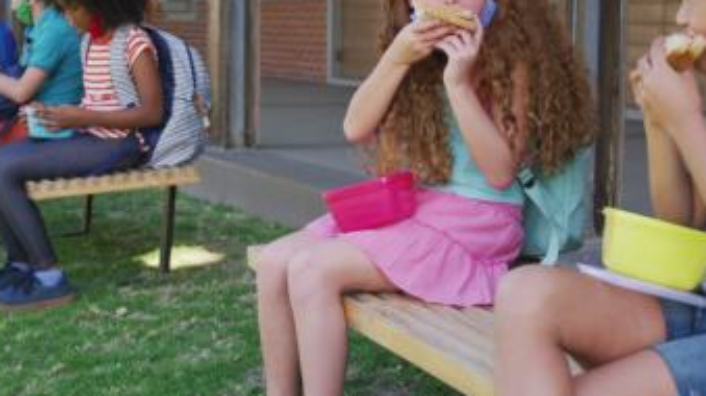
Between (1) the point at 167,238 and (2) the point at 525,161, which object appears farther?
(1) the point at 167,238

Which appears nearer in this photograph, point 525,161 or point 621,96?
point 525,161

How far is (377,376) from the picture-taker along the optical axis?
382 cm

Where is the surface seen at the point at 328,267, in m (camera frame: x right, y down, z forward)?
(-0.05, 0.14, 2.81)

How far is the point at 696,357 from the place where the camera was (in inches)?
75.8

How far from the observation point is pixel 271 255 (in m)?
2.92

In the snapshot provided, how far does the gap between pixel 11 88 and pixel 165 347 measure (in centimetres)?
144

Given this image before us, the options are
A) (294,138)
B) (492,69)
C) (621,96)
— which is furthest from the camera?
(294,138)

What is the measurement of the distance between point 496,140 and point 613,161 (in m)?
1.98

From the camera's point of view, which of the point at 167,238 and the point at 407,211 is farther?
the point at 167,238

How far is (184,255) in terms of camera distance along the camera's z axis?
223 inches

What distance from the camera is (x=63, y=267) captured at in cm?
546

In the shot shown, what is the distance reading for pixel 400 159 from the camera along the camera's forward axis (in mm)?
2881

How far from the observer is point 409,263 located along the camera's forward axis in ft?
9.32

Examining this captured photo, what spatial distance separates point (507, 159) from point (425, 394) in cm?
112

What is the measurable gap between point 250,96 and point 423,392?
3913 mm

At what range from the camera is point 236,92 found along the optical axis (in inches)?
288

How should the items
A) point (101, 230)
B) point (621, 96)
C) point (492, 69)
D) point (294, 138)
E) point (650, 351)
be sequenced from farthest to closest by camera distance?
point (294, 138)
point (101, 230)
point (621, 96)
point (492, 69)
point (650, 351)

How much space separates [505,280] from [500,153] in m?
0.66

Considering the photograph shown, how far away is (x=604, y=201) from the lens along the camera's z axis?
4.62m

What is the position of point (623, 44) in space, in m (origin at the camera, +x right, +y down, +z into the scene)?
(0.91, -0.52, 4.54)

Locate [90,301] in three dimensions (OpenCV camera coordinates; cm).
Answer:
(-91, 36, 484)

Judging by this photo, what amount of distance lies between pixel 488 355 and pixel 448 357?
0.07 m
